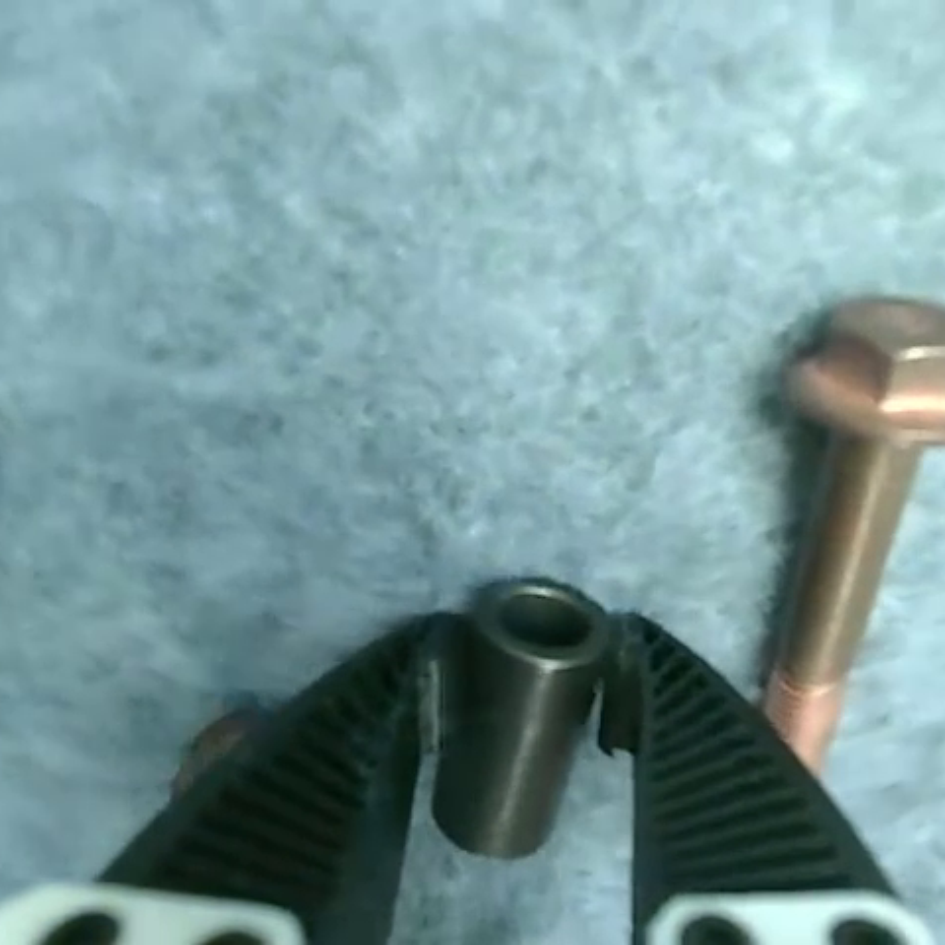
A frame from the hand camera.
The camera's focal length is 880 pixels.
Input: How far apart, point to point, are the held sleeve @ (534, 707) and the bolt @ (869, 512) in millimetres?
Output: 45 millimetres.
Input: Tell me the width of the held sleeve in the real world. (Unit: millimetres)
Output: 20 millimetres.
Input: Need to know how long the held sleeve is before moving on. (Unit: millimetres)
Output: 38 millimetres.
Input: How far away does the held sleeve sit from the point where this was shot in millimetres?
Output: 107 millimetres.
